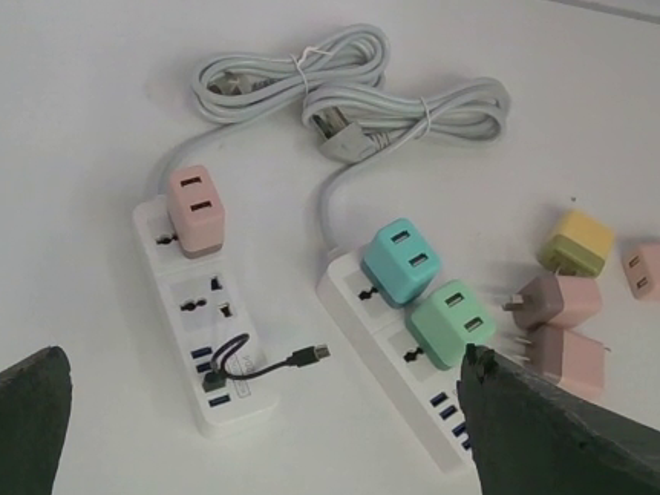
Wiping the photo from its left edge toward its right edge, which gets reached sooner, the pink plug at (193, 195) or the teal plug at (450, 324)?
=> the pink plug
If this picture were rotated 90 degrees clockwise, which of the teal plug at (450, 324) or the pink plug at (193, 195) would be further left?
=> the teal plug
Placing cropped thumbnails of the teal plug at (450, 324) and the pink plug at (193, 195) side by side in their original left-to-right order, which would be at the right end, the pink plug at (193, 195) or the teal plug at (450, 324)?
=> the teal plug
